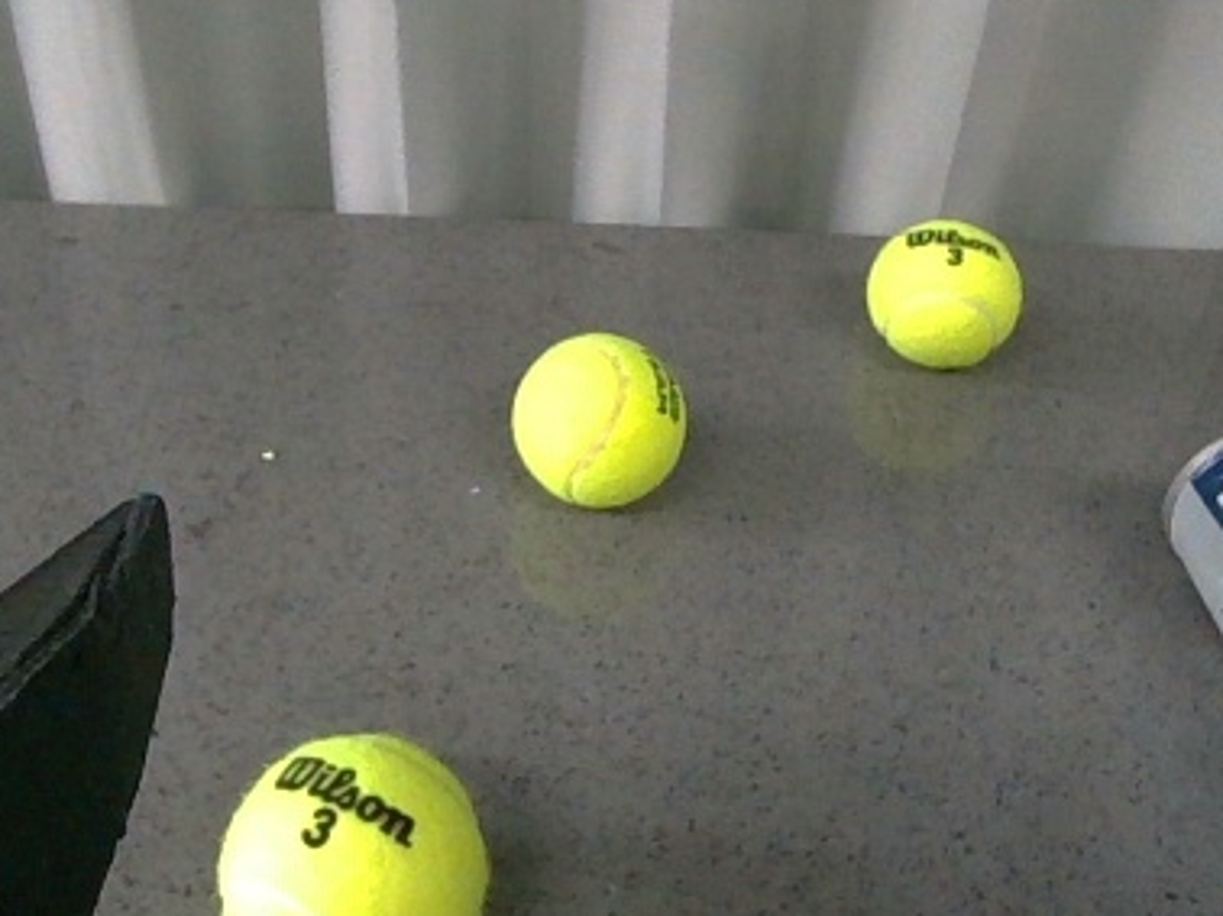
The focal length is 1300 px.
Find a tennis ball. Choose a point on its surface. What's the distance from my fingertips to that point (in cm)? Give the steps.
Where the fingertips would meet: at (684, 553), depth ~ 10.2 cm
Tennis ball: at (354, 852), depth ~ 30.9 cm
Ahead = object depth - fingertip depth = 30.9 - 10.2 = 20.7 cm
Right of the fingertips ~ -6.1 cm
Down from the fingertips ~ 11.6 cm
Distance = sqrt(ahead**2 + right**2 + down**2) = sqrt(20.7**2 + (-6.1)**2 + 11.6**2) = 24.5 cm
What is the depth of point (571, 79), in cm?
68.5
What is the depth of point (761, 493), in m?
0.524
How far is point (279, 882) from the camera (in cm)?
30.7
